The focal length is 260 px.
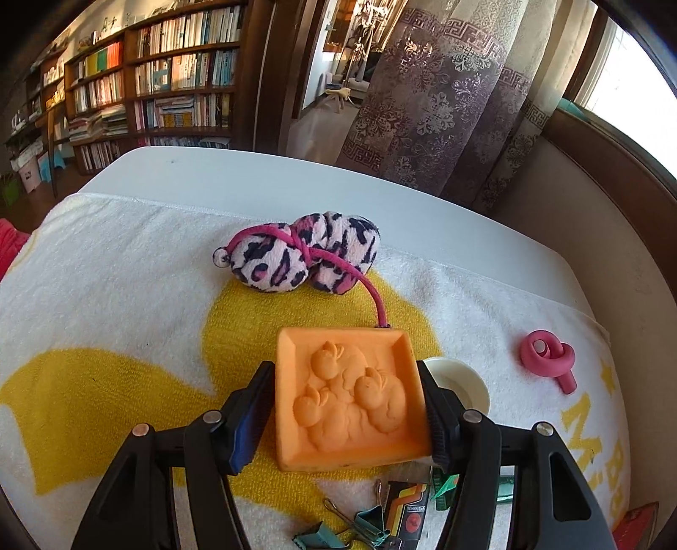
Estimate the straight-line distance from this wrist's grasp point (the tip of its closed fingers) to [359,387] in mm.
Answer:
44

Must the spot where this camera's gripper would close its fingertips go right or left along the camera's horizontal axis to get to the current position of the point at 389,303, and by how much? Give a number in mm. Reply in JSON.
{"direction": "right", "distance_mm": 34}

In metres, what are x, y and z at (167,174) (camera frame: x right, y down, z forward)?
(-0.206, -0.144, 0.229)

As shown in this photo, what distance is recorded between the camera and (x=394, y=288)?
0.627ft

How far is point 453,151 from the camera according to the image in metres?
0.445

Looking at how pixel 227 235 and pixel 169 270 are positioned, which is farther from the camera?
pixel 227 235

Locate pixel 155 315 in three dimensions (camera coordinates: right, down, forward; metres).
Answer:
(-0.117, 0.012, 0.132)

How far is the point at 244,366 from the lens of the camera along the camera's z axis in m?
0.131

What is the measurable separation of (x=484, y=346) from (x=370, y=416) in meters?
0.139

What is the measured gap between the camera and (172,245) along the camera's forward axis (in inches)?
6.60

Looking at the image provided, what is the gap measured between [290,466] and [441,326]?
0.144 metres

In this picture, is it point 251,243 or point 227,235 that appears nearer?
point 251,243

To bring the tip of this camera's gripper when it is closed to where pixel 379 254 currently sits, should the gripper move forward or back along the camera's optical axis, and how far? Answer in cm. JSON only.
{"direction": "forward", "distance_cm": 8.0}

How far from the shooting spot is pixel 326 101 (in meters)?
2.695

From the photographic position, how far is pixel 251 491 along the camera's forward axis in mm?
93

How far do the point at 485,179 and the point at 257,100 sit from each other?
123.6 centimetres

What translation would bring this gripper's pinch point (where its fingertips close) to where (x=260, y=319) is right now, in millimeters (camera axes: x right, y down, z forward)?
(-49, -21, 20)

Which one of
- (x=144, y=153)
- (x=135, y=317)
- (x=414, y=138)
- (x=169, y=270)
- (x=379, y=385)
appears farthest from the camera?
(x=414, y=138)

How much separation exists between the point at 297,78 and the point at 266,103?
11.51 inches

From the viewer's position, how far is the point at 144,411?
0.323 ft

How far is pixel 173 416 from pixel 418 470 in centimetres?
13.0

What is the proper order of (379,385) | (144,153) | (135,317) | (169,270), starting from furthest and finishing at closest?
1. (144,153)
2. (169,270)
3. (135,317)
4. (379,385)

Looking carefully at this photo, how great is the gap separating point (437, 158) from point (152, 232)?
20.10 inches

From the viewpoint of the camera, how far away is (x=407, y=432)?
80mm

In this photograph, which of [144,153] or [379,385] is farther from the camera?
[144,153]

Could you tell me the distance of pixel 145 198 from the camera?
195mm

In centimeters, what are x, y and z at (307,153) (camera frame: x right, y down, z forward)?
(-28.5, -117.0, 187.0)
